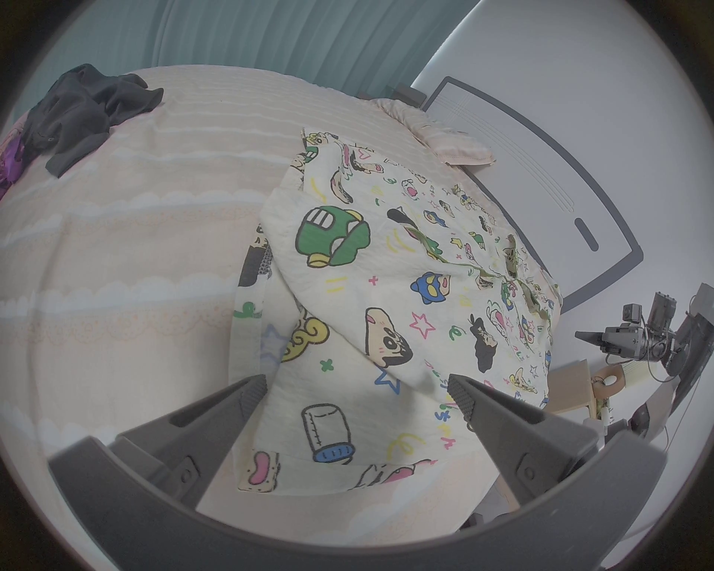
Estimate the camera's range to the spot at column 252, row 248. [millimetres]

118

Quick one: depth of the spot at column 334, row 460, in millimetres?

78

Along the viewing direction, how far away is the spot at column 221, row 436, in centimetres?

5.1

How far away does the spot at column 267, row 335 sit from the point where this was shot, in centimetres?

9.9

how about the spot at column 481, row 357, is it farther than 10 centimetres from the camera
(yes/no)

yes

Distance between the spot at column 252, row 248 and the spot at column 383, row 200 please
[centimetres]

17.1

